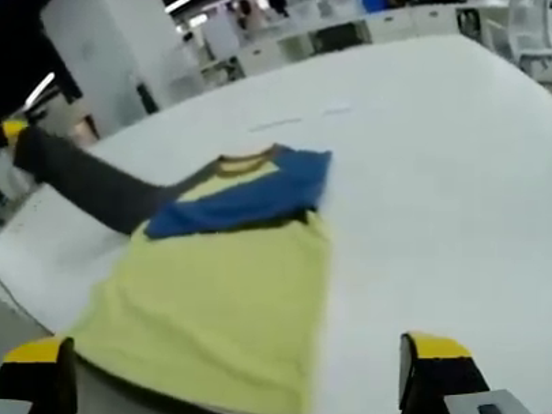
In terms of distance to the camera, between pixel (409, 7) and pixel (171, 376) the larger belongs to pixel (409, 7).
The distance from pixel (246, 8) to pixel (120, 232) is 4.802 m.
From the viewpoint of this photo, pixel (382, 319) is 0.231 m away.
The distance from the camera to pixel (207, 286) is 0.334 m.
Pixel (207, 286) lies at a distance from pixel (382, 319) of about 0.205 m.
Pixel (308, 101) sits 0.698 m from the camera.
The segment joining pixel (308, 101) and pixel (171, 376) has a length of 0.659 m.
